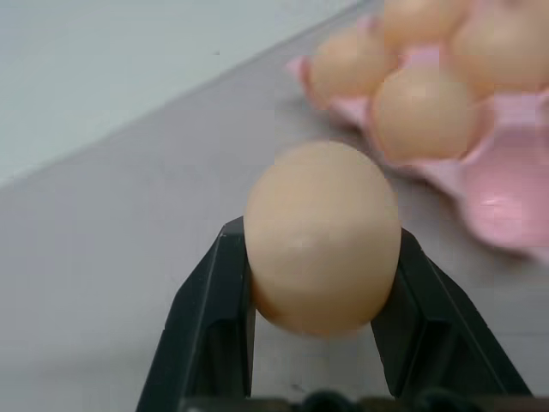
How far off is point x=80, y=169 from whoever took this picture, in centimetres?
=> 16.8cm.
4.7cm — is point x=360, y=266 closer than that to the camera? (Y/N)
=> N.
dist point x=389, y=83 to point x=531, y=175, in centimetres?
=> 6.3cm.
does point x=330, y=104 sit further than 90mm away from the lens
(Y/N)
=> Y.
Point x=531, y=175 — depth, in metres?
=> 0.124m.
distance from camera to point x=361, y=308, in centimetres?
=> 7.0cm.
